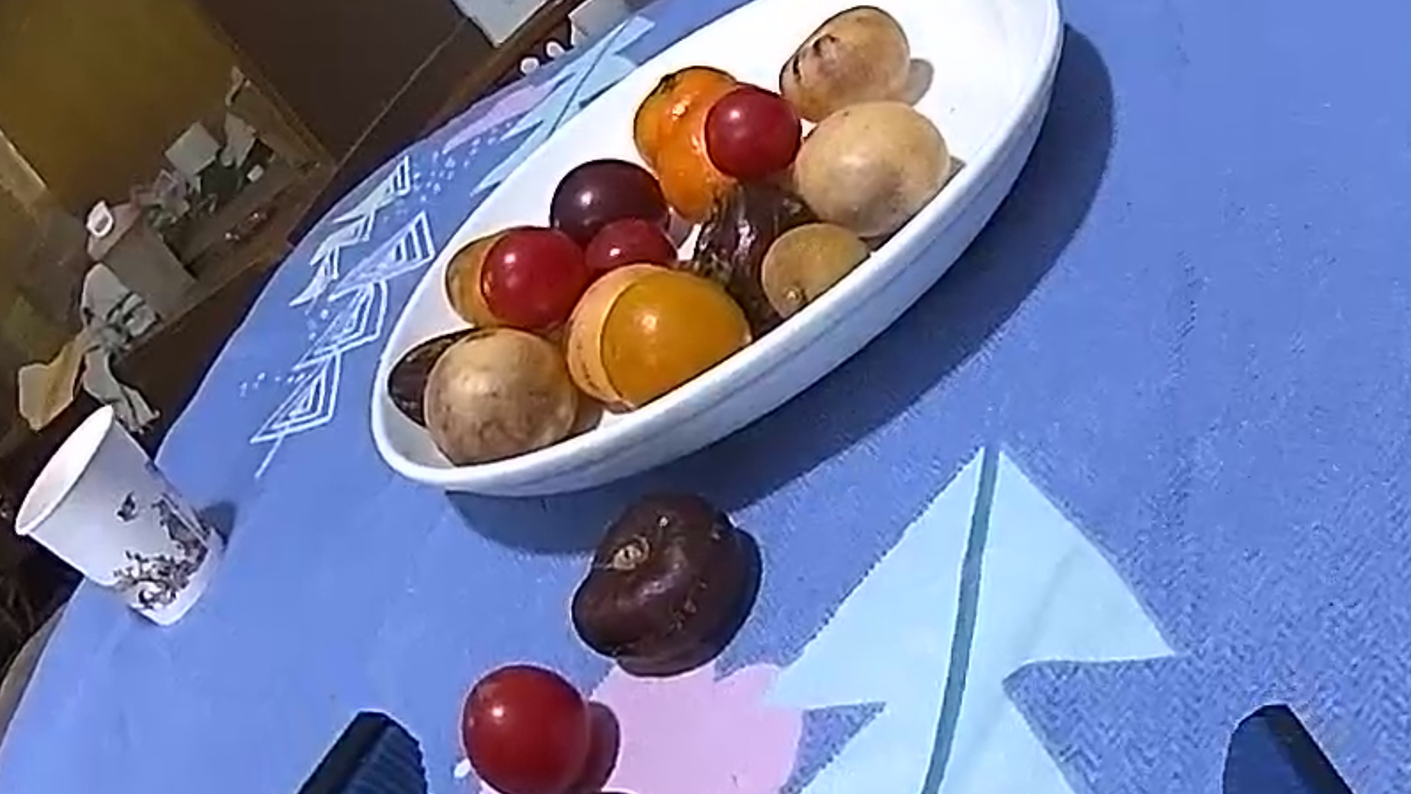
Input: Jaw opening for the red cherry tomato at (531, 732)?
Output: 3.0 cm
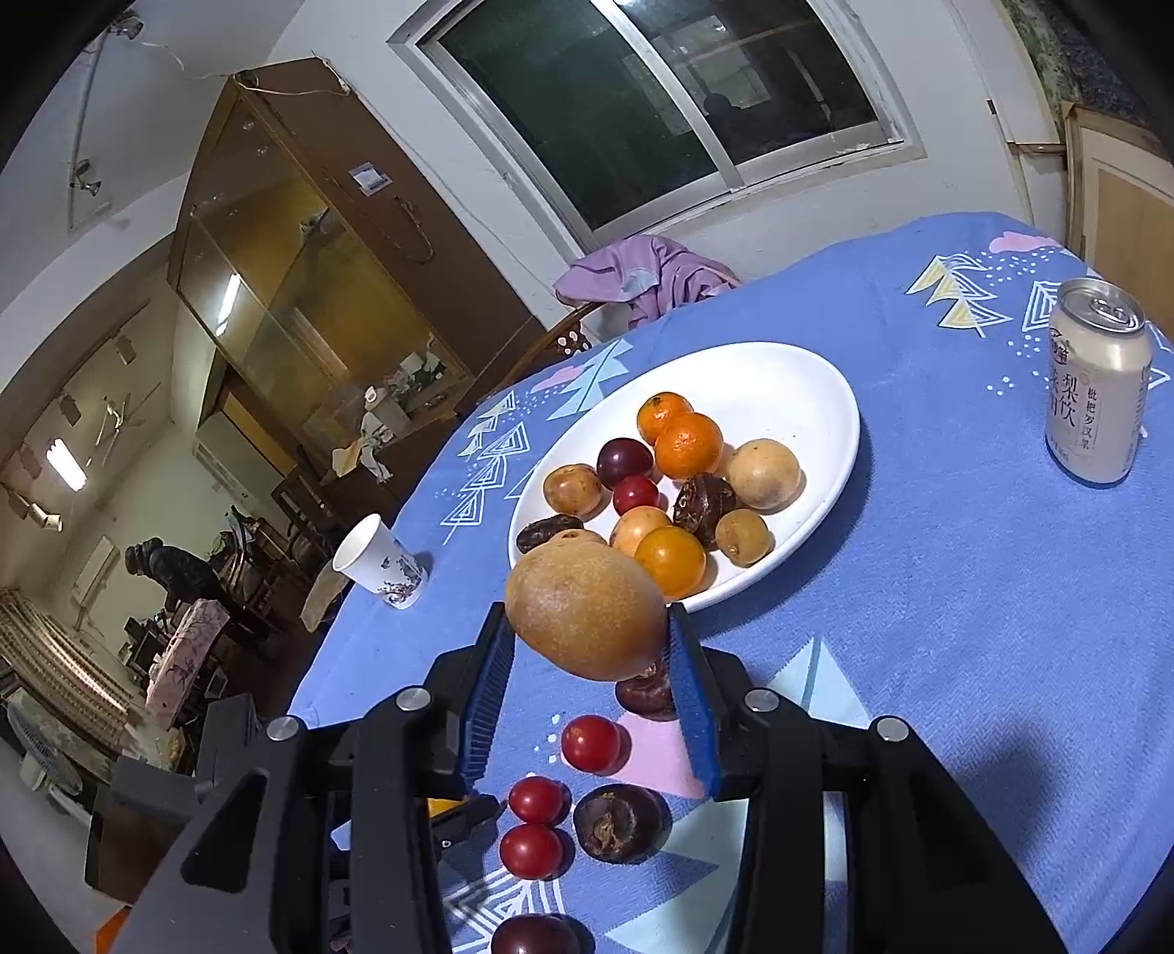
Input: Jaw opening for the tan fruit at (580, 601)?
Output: 4.3 cm
